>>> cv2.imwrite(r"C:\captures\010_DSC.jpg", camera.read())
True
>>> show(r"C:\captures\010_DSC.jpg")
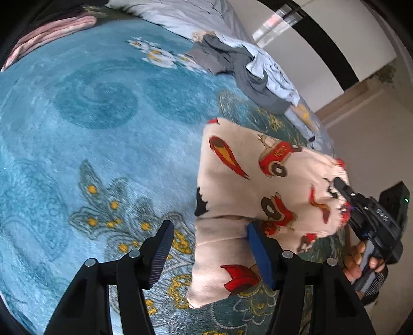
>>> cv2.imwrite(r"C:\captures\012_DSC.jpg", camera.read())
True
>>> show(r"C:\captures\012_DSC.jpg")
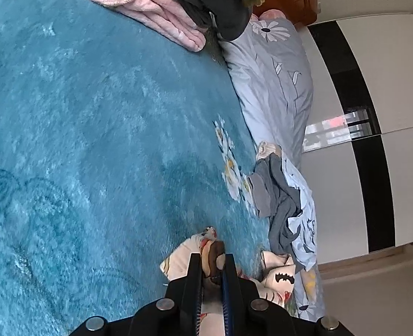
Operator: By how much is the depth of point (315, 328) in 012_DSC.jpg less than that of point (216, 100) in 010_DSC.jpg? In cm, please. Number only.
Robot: 22.4
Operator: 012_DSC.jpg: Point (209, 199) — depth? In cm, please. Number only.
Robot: 33.0
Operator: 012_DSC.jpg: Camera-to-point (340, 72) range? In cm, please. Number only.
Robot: 154.3
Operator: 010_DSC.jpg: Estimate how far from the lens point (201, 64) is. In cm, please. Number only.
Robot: 32.4
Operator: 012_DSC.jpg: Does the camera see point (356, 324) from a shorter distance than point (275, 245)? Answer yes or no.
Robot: no
